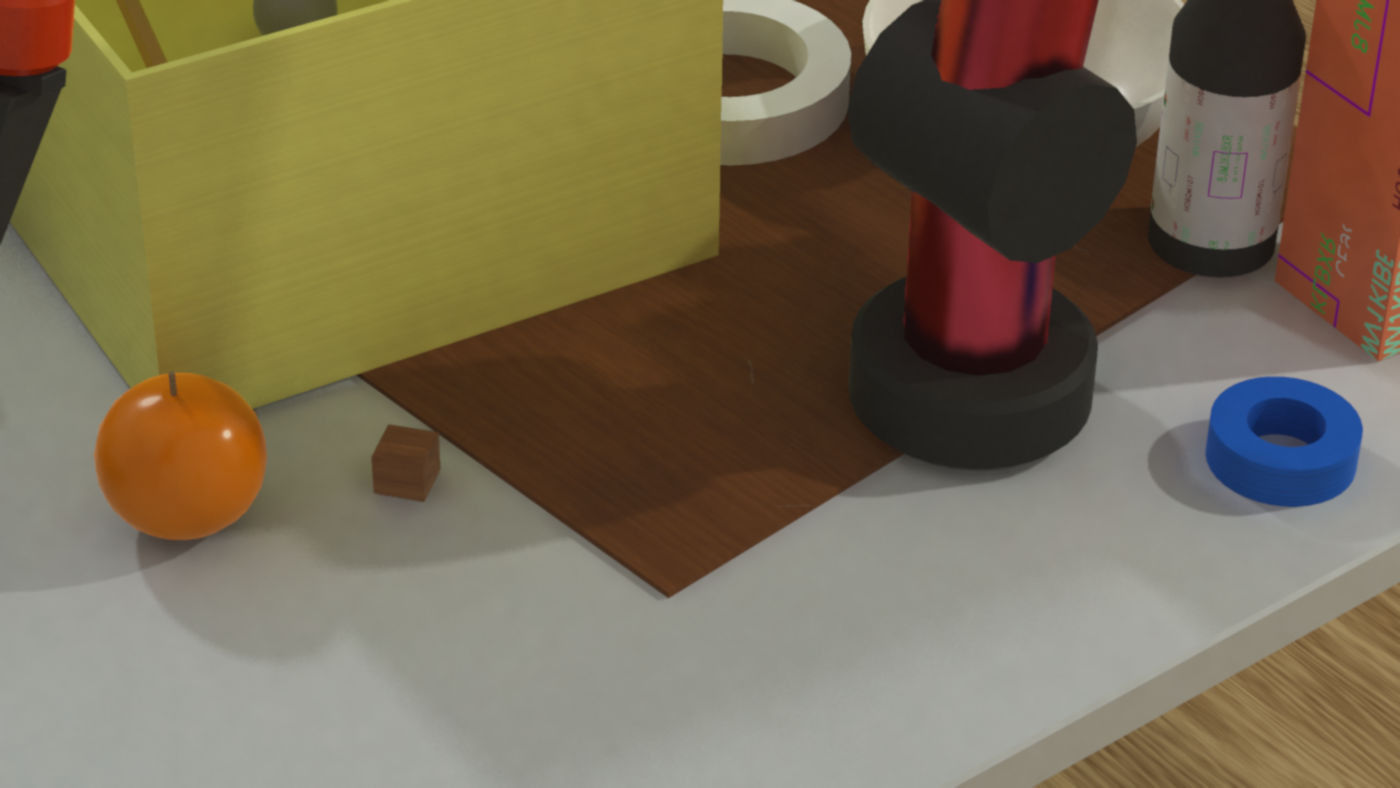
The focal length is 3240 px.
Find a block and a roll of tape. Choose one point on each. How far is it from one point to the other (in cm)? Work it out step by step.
Block: pixel (406, 463), depth ≈ 127.4 cm
Roll of tape: pixel (1278, 464), depth ≈ 128.0 cm
Gap across the image ≈ 34.4 cm
Depth gap = 128.0 - 127.4 = 0.6 cm
Distance = √(gap across the image² + depth gap²) = √(34.4² + 0.6²) = 34.4 cm
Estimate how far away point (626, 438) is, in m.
1.314
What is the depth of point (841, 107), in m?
1.496
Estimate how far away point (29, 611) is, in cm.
123.1
